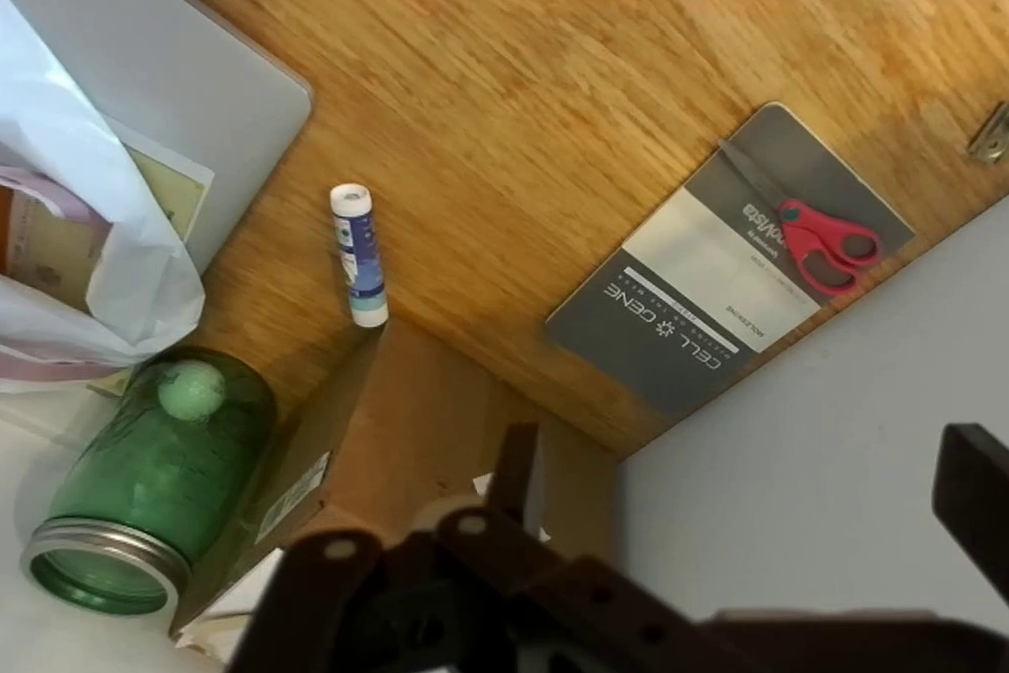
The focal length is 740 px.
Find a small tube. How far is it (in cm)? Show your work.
Position in the image: (361, 255)
Edge pixels: (348, 184), (371, 328)
Size in pixels = √((371 − 348)² + (328 − 184)²) = 146 px
True size ≈ 9.4 cm
Depth = focal length × true size ÷ size in pixels = 740 × 9.4 ÷ 146 = 47.6 cm
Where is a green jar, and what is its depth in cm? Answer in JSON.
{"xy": [171, 463], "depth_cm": 46.1}
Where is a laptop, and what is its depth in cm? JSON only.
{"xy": [247, 80], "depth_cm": 38.5}
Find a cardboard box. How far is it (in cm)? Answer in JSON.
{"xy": [427, 433], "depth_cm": 44.5}
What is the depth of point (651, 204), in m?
0.444
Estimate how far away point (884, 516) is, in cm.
39.3
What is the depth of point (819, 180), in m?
0.426
